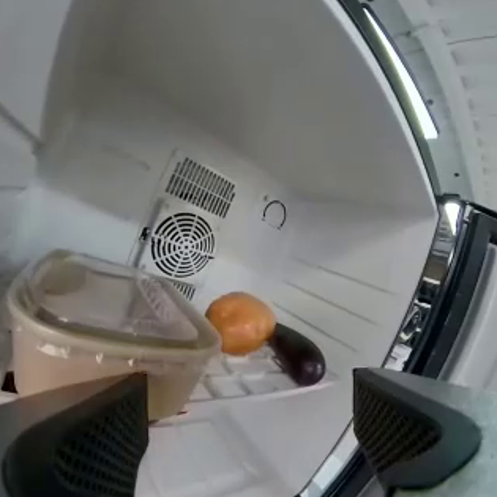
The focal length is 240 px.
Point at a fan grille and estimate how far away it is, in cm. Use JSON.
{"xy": [182, 245], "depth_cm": 27.5}
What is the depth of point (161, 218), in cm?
25.8
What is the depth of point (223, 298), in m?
0.241
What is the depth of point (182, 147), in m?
0.253
